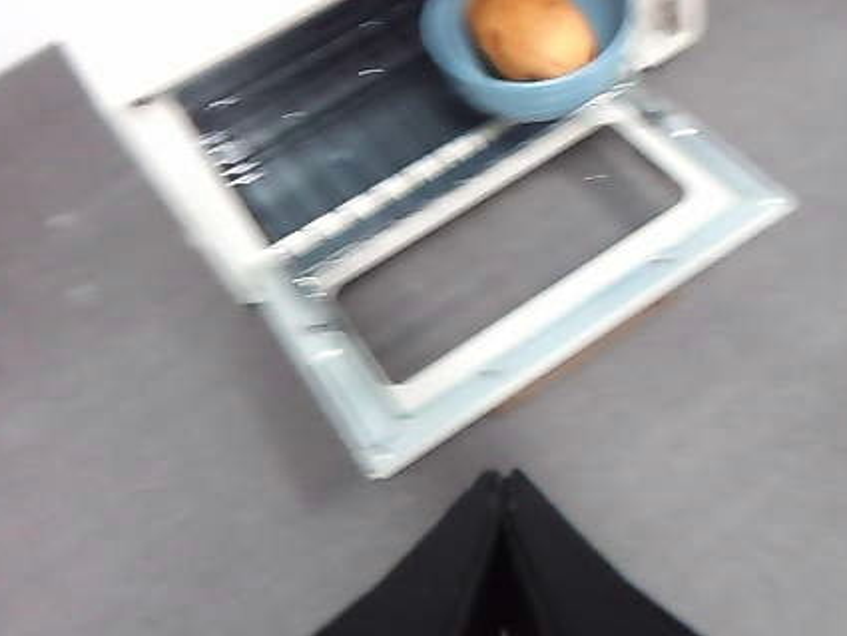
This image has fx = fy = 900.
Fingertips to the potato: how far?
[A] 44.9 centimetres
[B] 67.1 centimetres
[A] 44.9 centimetres

